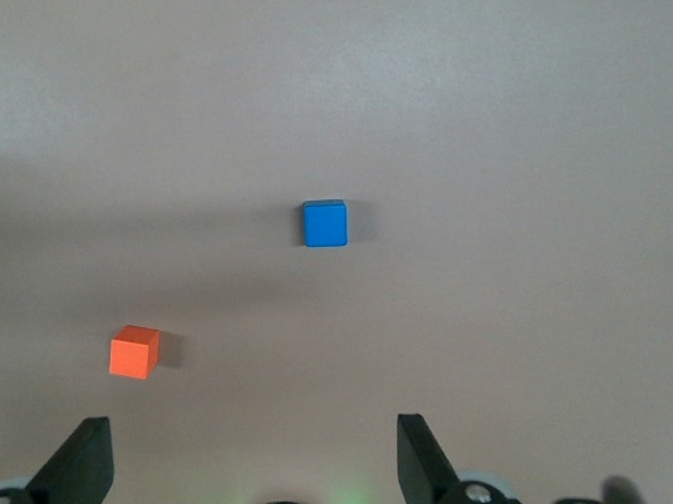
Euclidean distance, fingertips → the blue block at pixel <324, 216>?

16.6 inches

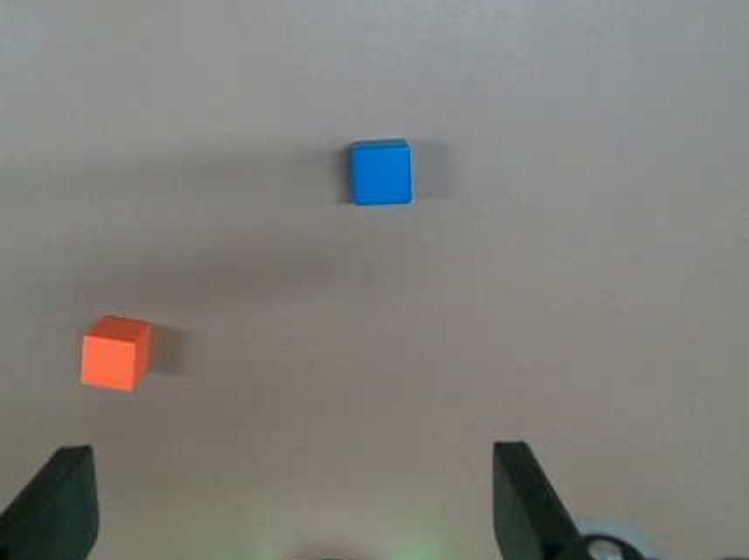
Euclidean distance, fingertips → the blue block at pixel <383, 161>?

16.6 inches

